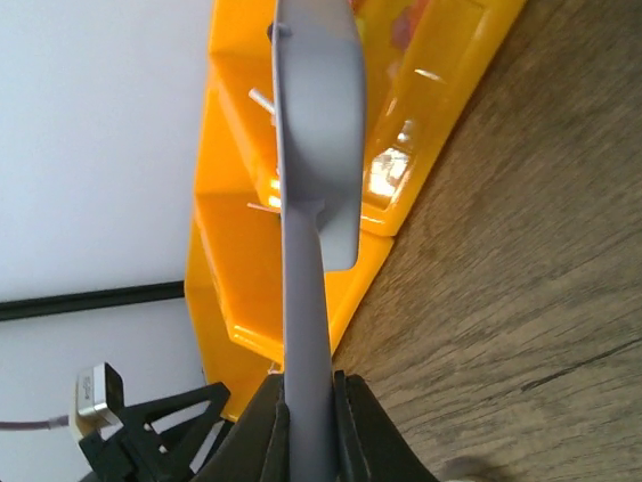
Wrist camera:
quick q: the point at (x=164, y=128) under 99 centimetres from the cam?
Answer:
yep
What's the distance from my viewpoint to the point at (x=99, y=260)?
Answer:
~78.2 centimetres
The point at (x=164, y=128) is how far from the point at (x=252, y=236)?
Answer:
~31.3 centimetres
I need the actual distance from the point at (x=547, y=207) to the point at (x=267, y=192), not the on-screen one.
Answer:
~12.3 centimetres
